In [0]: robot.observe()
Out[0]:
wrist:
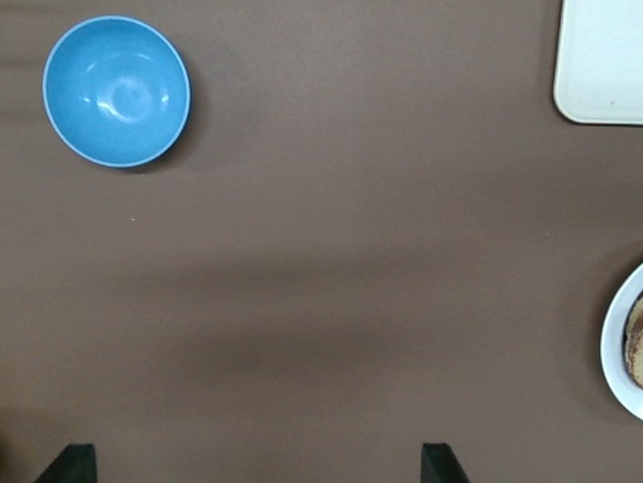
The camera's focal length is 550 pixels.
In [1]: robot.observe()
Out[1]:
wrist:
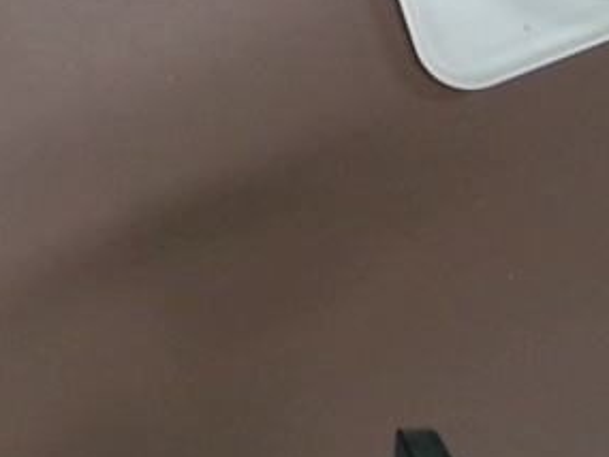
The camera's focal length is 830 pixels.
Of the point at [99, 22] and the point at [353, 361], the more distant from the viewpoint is the point at [353, 361].
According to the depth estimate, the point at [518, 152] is 19.5 inches from the camera.
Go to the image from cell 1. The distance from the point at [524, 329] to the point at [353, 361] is 4.1 inches.
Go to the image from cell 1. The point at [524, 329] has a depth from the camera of 20.7 inches.
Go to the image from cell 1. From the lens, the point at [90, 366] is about 19.3 inches away.
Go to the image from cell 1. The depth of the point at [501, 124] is 19.3 inches.
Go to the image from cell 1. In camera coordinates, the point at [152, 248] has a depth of 18.8 inches.
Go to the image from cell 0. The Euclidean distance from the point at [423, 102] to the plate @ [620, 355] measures 13.8 inches.
